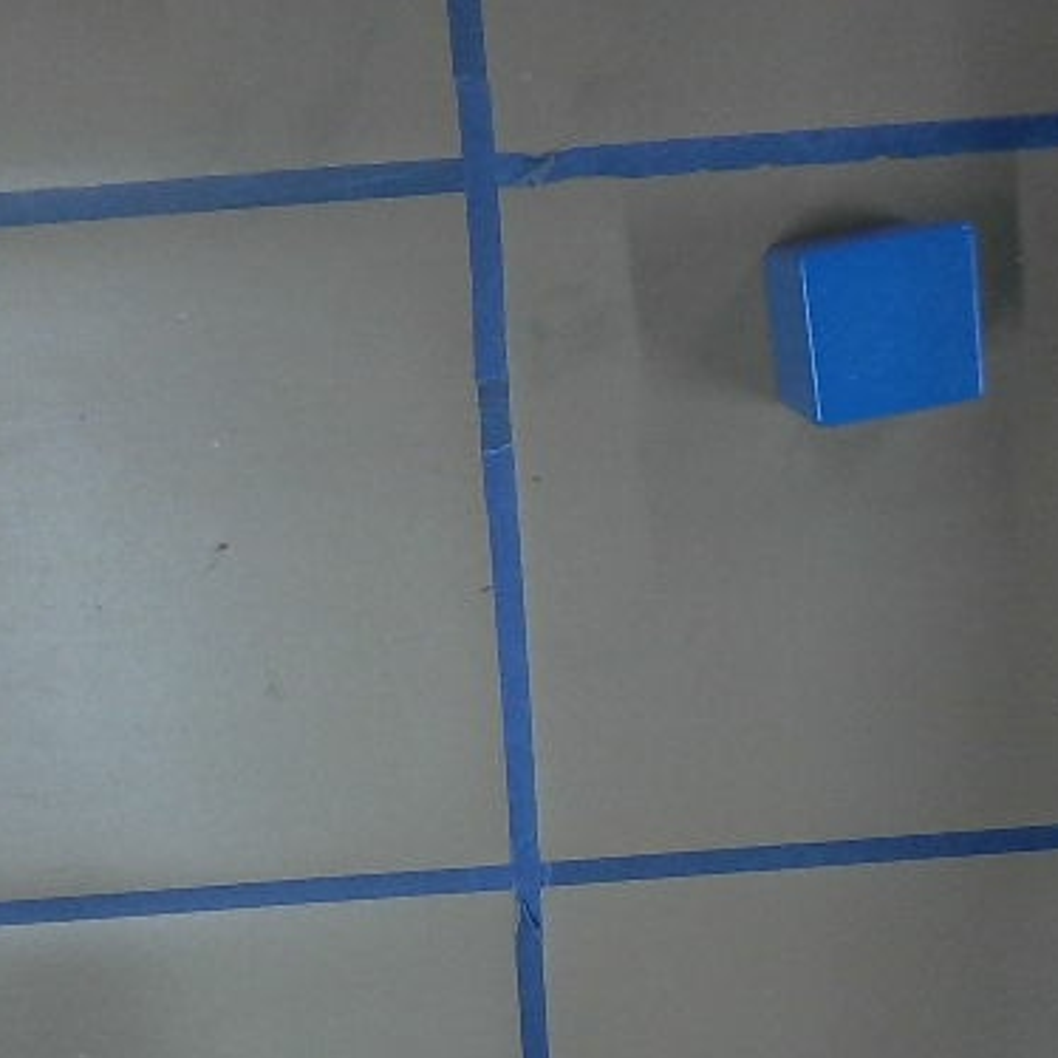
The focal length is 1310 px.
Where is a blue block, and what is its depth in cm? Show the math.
Pixel: (878, 312)
Endpoints: (868, 237), (887, 414)
Span in pixels = √((887 - 868)² + (414 - 237)²) = 178 px
Physical span ≈ 4.9 cm
Distance = focal length · physical span / span in pixels = 1310 · 4.9 / 178 = 36.1 cm
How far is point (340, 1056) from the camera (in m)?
0.50
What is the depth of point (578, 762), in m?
0.46
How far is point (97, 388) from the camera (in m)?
0.41
